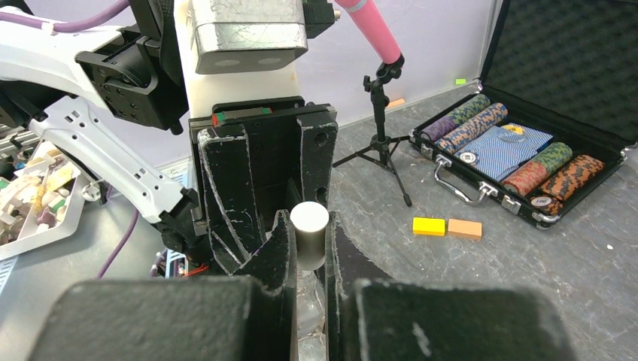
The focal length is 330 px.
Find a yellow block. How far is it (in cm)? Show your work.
Position in the image: (426, 226)
Edges: (413, 225), (445, 227)
Size in pixels = √((445 − 413)² + (227 − 225)²) = 32 px
True size ≈ 5.0 cm
Depth = focal length × true size ÷ size in pixels = 330 × 5.0 ÷ 32 = 51.6 cm
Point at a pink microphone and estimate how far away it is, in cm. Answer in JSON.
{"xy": [362, 16], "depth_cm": 42.2}
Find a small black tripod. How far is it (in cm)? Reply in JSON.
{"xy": [388, 71], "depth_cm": 51.5}
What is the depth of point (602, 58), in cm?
51.9
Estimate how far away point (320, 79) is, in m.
0.768
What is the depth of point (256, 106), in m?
0.169
